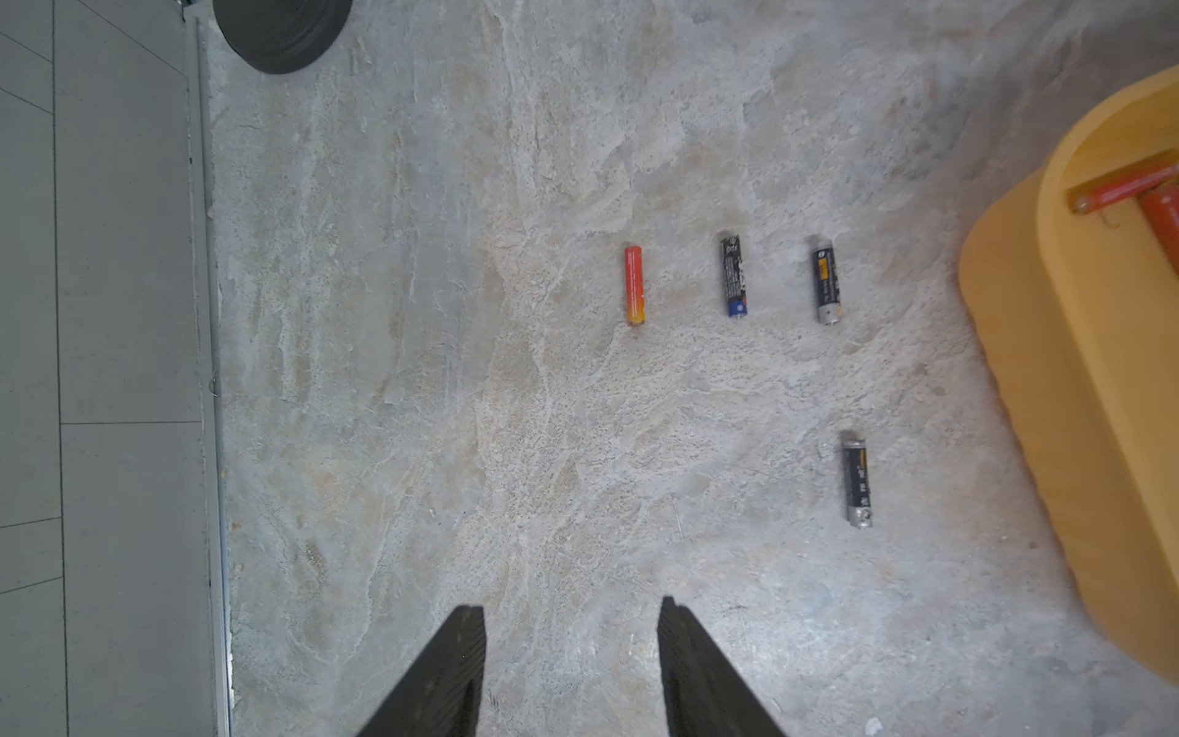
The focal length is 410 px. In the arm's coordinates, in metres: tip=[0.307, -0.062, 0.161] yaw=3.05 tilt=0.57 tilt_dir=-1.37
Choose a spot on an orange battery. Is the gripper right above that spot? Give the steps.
Orange battery: at (636, 305)
Going straight down, the gripper lands at: (623, 494)
Gap right in the picture ~ 0.010 m
Gap up in the picture ~ 0.101 m
Picture right, in the arm's axes = (cos(yaw), sin(yaw)) = (cos(3.05), sin(3.05)) = (-0.996, 0.091)
Picture up, in the arm's axes = (-sin(yaw), cos(yaw)) = (-0.091, -0.996)
Move = gap right * picture right + gap up * picture up = 0.010 * (-0.996, 0.091) + 0.101 * (-0.091, -0.996) = (-0.019, -0.100) m
New position = tip + move = (0.307, -0.062) + (-0.019, -0.100) = (0.288, -0.162) m
Distance to move = sqrt((-0.019)**2 + (-0.100)**2) = 0.102 m
Lined up (within 0.02 m)? 0.102 >= 0.02, so no
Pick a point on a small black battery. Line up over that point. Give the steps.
Small black battery: at (731, 244)
Going straight down, the gripper lands at: (623, 494)
Gap right in the picture ~ 0.062 m
Gap up in the picture ~ 0.131 m
Picture right, in the arm's axes = (cos(yaw), sin(yaw)) = (cos(3.05), sin(3.05)) = (-0.996, 0.091)
Picture up, in the arm's axes = (-sin(yaw), cos(yaw)) = (-0.091, -0.996)
Move = gap right * picture right + gap up * picture up = 0.062 * (-0.996, 0.091) + 0.131 * (-0.091, -0.996) = (-0.074, -0.125) m
New position = tip + move = (0.307, -0.062) + (-0.074, -0.125) = (0.233, -0.187) m
Distance to move = sqrt((-0.074)**2 + (-0.125)**2) = 0.145 m
Already lined up (within 0.02 m)? 0.145 >= 0.02, so no
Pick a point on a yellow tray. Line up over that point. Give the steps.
Yellow tray: at (1054, 354)
Going straight down, the gripper lands at: (623, 494)
Gap right in the picture ~ 0.181 m
Gap up in the picture ~ 0.065 m
Picture right, in the arm's axes = (cos(yaw), sin(yaw)) = (cos(3.05), sin(3.05)) = (-0.996, 0.091)
Picture up, in the arm's axes = (-sin(yaw), cos(yaw)) = (-0.091, -0.996)
Move = gap right * picture right + gap up * picture up = 0.181 * (-0.996, 0.091) + 0.065 * (-0.091, -0.996) = (-0.186, -0.048) m
New position = tip + move = (0.307, -0.062) + (-0.186, -0.048) = (0.121, -0.110) m
Distance to move = sqrt((-0.186)**2 + (-0.048)**2) = 0.192 m
Already lined up (within 0.02 m)? 0.192 >= 0.02, so no
